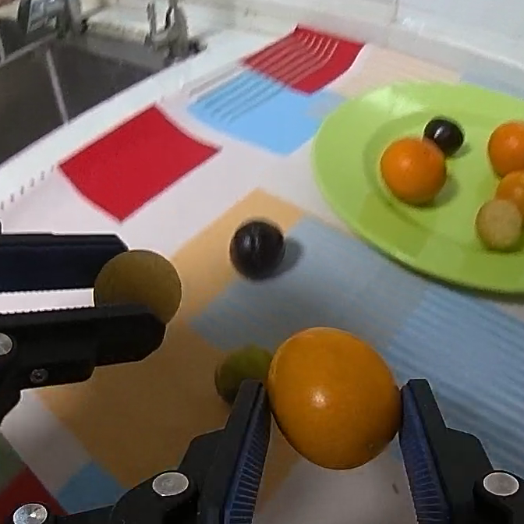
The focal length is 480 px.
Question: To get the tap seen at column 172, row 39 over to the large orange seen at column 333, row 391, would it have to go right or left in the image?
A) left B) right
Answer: B)

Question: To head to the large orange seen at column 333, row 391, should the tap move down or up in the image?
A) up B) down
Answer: B)

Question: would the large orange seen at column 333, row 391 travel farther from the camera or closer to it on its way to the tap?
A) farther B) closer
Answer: A)

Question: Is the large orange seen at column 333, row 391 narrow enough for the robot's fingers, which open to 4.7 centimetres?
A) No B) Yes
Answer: B)

